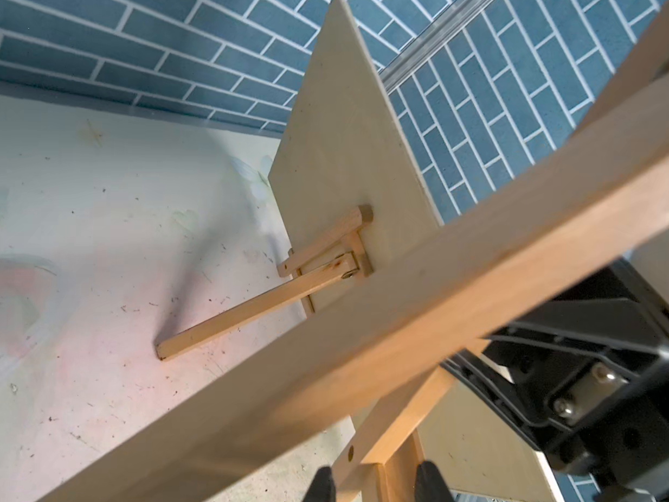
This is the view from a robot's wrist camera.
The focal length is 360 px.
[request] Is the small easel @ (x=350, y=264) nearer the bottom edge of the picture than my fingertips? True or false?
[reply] false
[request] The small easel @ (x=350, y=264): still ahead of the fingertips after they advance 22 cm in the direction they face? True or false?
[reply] true
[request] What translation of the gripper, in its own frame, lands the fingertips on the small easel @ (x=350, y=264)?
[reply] left by 2.7 cm / down by 8.8 cm / forward by 27.8 cm
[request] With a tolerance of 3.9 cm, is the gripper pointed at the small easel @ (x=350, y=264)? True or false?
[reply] false
